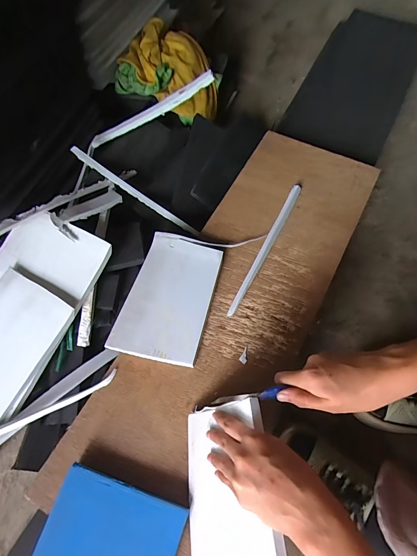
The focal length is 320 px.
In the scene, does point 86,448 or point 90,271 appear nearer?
point 86,448

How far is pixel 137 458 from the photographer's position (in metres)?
0.42

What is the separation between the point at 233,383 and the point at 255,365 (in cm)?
4.0

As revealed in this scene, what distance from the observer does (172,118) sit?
0.69m

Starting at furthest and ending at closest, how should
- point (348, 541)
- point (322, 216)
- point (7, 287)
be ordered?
point (322, 216), point (7, 287), point (348, 541)

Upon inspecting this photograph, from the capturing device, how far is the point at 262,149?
608mm

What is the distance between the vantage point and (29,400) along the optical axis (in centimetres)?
47.9

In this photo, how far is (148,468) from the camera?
412 mm

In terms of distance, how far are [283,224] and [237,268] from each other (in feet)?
0.36

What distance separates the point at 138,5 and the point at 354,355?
783mm

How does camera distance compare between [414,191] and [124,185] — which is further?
[414,191]

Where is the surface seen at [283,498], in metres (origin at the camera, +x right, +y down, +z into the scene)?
(0.065, 0.190, 0.278)

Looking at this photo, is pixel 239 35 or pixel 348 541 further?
pixel 239 35

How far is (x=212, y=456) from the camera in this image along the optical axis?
372 mm

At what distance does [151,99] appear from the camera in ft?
2.16

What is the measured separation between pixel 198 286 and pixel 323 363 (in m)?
0.23

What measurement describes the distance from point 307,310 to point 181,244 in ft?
0.72

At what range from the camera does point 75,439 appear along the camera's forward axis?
422mm

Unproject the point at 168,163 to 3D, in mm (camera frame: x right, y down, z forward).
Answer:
(-75, -218, 616)

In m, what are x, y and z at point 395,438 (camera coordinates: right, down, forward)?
(0.288, 0.248, 0.499)

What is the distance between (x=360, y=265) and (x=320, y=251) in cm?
14.1

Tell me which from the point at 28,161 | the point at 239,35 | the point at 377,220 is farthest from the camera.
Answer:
the point at 239,35

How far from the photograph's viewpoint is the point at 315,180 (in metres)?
0.59
